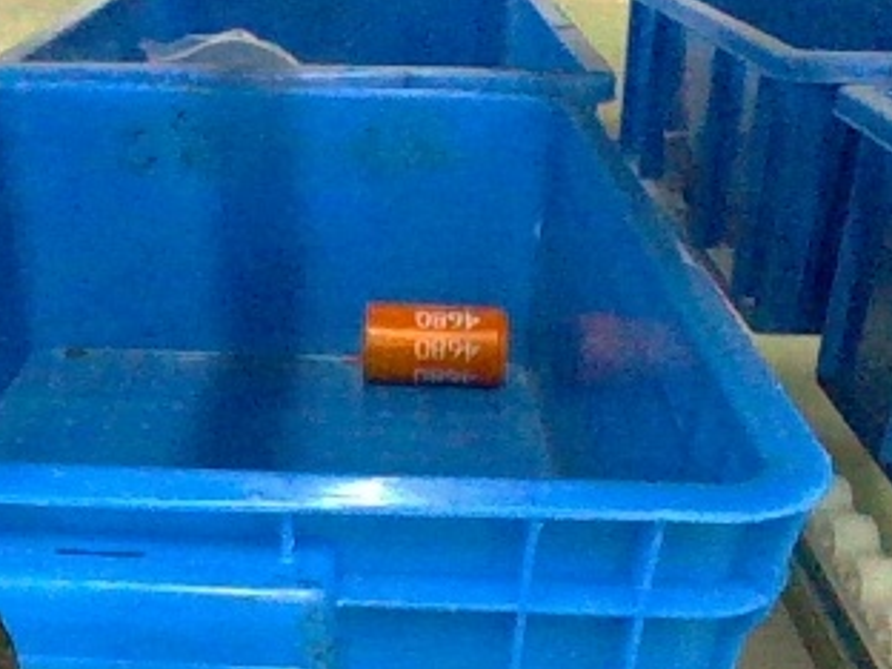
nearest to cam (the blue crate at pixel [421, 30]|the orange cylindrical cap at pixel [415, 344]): the orange cylindrical cap
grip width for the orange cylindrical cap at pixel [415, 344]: 0.04m
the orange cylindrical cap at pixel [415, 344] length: 0.08m
